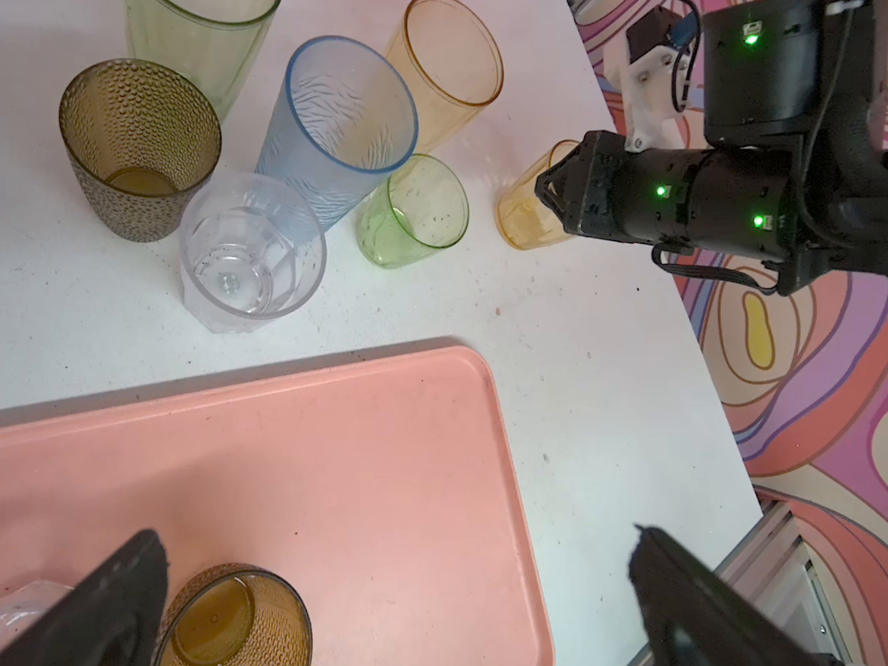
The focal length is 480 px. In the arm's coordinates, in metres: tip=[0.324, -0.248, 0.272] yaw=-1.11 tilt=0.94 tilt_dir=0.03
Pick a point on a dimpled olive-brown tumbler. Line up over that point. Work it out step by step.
Dimpled olive-brown tumbler: pixel (139, 120)
Spot straight below the gripper: (194, 508)
Gap right in the image ~ -0.068 m
Gap up in the image ~ 0.212 m
Image right, in the arm's axes = (cos(yaw), sin(yaw)) = (cos(-1.11), sin(-1.11)) = (0.445, -0.896)
Image up, in the arm's axes = (-sin(yaw), cos(yaw)) = (0.896, 0.445)
Move = gap right * image right + gap up * image up = -0.068 * (0.445, -0.896) + 0.212 * (0.896, 0.445) = (0.160, 0.155) m
Target = tip + move = (0.324, -0.248) + (0.160, 0.155) = (0.484, -0.093) m
Distance to move = sqrt(0.160**2 + 0.155**2) = 0.223 m
Lined up before the move (within 0.02 m)? 0.223 >= 0.02, so no
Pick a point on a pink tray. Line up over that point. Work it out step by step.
Pink tray: pixel (339, 475)
Spot straight below the gripper: (194, 508)
Gap right in the image ~ 0.097 m
Gap up in the image ~ 0.019 m
Image right, in the arm's axes = (cos(yaw), sin(yaw)) = (cos(-1.11), sin(-1.11)) = (0.445, -0.896)
Image up, in the arm's axes = (-sin(yaw), cos(yaw)) = (0.896, 0.445)
Move = gap right * image right + gap up * image up = 0.097 * (0.445, -0.896) + 0.019 * (0.896, 0.445) = (0.060, -0.078) m
Target = tip + move = (0.324, -0.248) + (0.060, -0.078) = (0.384, -0.326) m
Distance to move = sqrt(0.060**2 + (-0.078)**2) = 0.098 m
Lined up before the move (within 0.02 m)? 0.098 >= 0.02, so no
